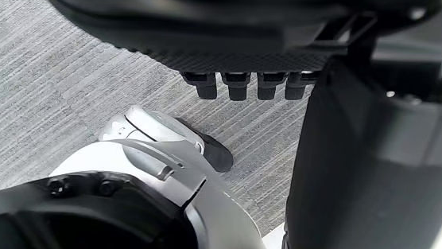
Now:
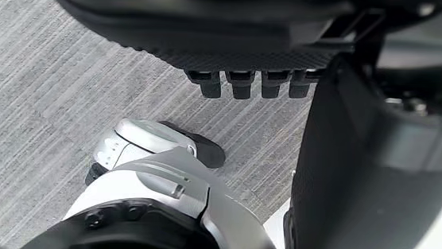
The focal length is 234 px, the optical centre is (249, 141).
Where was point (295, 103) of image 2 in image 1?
hidden
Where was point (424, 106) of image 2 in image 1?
on the gripper
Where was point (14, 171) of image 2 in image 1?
[26, 146]
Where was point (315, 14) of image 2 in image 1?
on the gripper
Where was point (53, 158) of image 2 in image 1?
[65, 139]
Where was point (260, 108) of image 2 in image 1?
[275, 118]
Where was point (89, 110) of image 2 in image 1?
[107, 97]
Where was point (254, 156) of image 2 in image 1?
[263, 166]
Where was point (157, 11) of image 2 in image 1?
on the gripper
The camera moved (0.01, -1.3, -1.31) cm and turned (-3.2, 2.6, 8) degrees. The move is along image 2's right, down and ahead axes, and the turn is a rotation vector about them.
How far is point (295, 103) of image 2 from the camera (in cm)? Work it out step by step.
Match in image 1: hidden, so can't triangulate
Estimated depth ≈ 63.0 cm
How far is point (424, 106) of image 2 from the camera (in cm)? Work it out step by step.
Match in image 1: it moves with the camera, so can't triangulate
Estimated depth ≈ 3.5 cm
